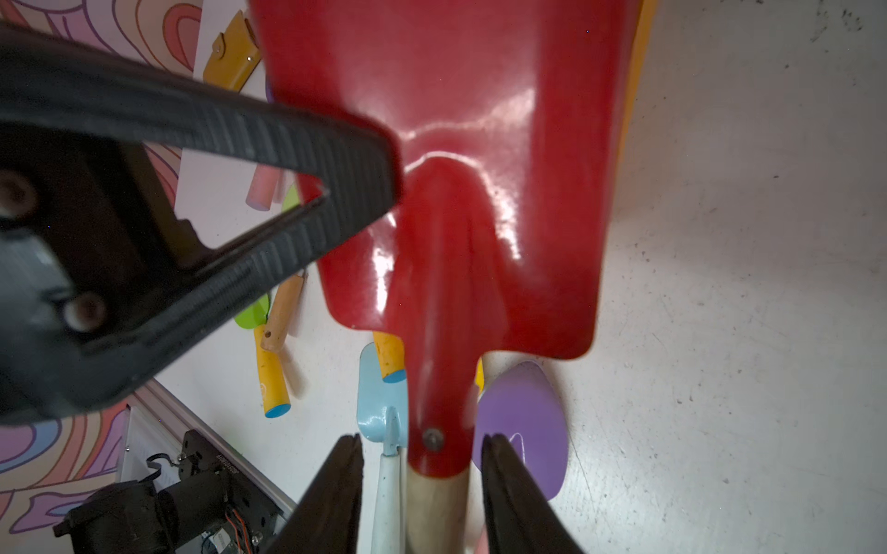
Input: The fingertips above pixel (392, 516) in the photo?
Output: Yes.
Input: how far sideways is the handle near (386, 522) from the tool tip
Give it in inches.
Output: Left 1.5 in.
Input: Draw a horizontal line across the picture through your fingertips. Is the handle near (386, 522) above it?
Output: No.
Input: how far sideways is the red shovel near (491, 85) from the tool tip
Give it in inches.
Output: Right 0.5 in.
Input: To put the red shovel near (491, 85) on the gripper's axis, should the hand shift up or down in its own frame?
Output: Up.
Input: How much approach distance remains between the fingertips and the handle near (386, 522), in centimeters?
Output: 9.0 cm.
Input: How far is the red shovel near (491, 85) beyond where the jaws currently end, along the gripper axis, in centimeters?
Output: 1.3 cm.
